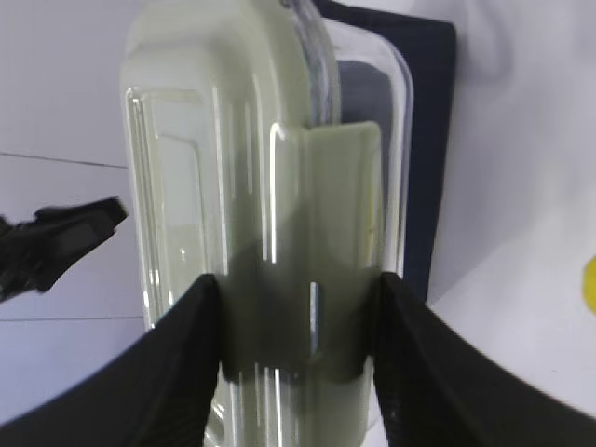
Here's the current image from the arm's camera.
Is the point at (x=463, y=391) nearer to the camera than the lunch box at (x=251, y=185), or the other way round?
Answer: point at (x=463, y=391)
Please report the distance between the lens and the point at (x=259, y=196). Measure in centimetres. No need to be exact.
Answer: 9
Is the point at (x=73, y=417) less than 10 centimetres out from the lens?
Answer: Yes
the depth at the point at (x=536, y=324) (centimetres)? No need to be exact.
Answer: 29
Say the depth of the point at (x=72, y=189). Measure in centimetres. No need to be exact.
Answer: 98
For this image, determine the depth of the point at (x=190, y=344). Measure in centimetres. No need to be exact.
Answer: 8
